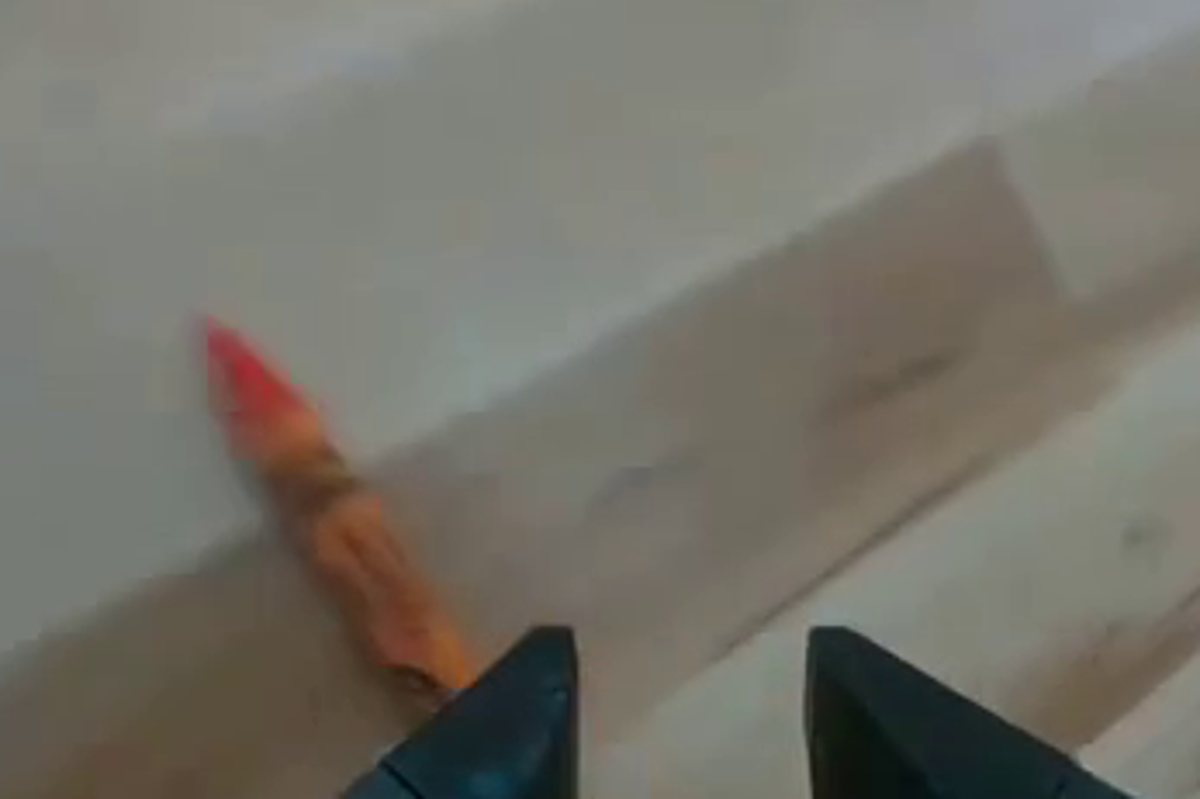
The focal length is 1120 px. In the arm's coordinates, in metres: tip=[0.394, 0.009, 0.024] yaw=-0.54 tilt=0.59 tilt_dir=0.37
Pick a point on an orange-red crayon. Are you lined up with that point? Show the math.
Orange-red crayon: at (354, 534)
Spot straight below the gripper: (580, 669)
Gap right in the picture ≈ -0.029 m
Gap up in the picture ≈ 0.016 m
Picture right, in the arm's axes = (cos(yaw), sin(yaw)) = (cos(-0.54), sin(-0.54)) = (0.858, -0.514)
Picture up, in the arm's axes = (-sin(yaw), cos(yaw)) = (0.514, 0.858)
Move = gap right × picture right + gap up × picture up = -0.029 × (0.858, -0.514) + 0.016 × (0.514, 0.858) = (-0.017, 0.029) m
New position = tip + move = (0.394, 0.009) + (-0.017, 0.029) = (0.377, 0.038) m
Length of the move = √((-0.017)² + 0.029²) = 0.034 m
Lined up (within 0.02 m)? 0.034 ≥ 0.02, so no
